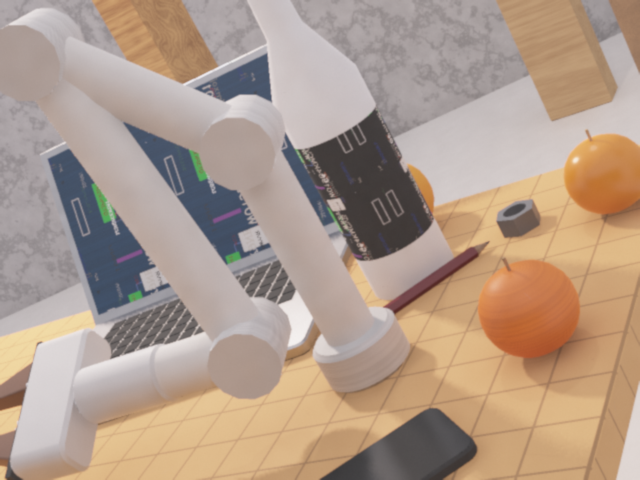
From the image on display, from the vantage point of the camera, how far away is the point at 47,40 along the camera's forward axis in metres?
0.686

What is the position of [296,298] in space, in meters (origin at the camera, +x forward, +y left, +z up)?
(0.960, 0.022, -0.054)

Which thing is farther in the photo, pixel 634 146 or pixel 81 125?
pixel 634 146

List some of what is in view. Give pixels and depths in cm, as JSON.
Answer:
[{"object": "nut", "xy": [518, 218], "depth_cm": 86.3}]

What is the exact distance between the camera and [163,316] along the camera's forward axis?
1.099m

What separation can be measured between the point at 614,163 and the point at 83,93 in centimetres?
39.2

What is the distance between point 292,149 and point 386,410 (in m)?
0.424

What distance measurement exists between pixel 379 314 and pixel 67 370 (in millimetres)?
244

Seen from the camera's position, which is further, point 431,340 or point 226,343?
point 431,340

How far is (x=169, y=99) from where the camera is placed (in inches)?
27.85

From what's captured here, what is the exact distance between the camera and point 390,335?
2.495ft

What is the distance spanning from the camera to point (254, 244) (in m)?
1.107

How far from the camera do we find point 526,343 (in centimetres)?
66.2

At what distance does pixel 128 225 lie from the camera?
2.371 ft

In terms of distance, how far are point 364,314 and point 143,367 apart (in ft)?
0.541

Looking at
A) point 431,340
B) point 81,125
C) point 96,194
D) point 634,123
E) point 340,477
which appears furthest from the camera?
point 634,123

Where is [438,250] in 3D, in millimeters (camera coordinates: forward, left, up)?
(876, -99, -9)

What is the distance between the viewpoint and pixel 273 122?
2.372 feet
